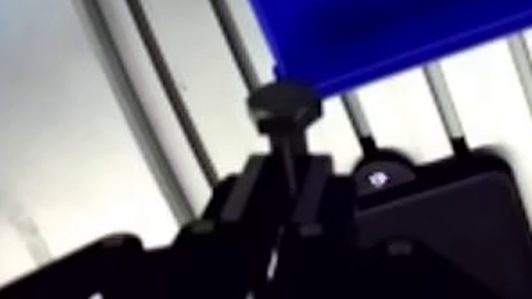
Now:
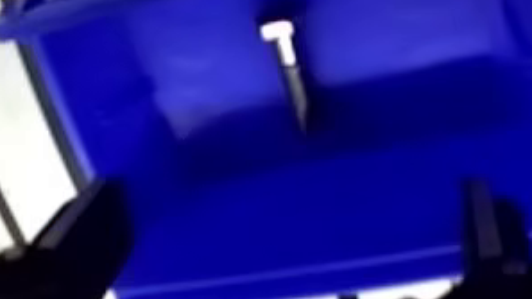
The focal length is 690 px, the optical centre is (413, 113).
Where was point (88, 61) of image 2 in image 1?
out of view
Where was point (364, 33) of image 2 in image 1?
out of view
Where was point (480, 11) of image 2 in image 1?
out of view
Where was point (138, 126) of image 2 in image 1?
out of view
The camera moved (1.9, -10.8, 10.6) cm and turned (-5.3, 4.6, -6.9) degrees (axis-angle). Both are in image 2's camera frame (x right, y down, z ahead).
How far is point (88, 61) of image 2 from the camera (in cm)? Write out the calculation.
In image 1: out of view, so can't triangulate
Depth by eye ~ 21.8 cm
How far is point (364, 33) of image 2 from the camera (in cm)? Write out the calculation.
In image 1: out of view, so can't triangulate
Depth by eye ~ 23.7 cm
